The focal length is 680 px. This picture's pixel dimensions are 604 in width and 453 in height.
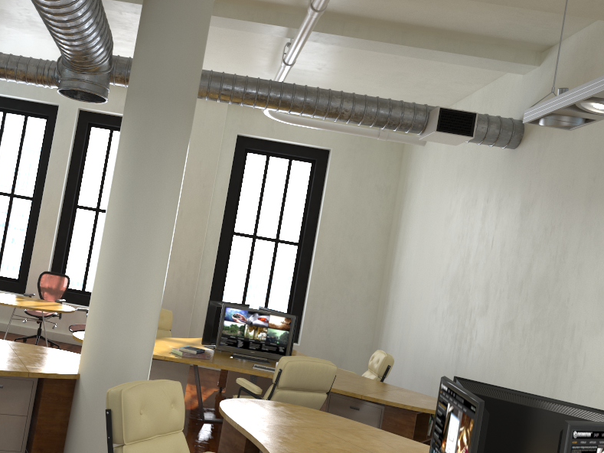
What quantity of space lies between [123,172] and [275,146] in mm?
7184

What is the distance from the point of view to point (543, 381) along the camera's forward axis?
655 centimetres

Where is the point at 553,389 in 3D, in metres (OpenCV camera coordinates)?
(2.09, 1.40, 6.38)

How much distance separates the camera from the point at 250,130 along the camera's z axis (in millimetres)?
11497

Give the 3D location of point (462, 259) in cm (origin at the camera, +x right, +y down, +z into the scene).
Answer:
(187, 40, 874)

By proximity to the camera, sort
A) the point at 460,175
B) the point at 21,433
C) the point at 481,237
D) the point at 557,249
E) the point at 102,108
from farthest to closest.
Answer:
the point at 102,108 → the point at 460,175 → the point at 481,237 → the point at 557,249 → the point at 21,433

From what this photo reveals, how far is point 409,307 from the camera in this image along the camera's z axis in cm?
1021

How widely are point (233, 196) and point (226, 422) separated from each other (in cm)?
727

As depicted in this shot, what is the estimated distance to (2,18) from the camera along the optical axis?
331 inches

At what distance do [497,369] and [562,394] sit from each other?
1.16 meters

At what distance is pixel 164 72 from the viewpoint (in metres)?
4.70

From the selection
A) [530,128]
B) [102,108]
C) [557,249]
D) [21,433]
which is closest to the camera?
[21,433]

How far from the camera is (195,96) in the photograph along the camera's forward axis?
4.91 meters

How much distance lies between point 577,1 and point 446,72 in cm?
293

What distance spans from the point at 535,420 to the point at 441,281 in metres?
5.57

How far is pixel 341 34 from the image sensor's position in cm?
743

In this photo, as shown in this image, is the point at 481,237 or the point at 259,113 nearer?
the point at 481,237

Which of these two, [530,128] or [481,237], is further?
[481,237]

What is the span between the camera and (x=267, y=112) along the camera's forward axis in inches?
396

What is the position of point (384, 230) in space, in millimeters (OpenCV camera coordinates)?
(1316, 73, 11794)

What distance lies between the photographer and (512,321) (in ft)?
23.9

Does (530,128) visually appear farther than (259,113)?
No

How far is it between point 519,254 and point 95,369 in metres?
4.61
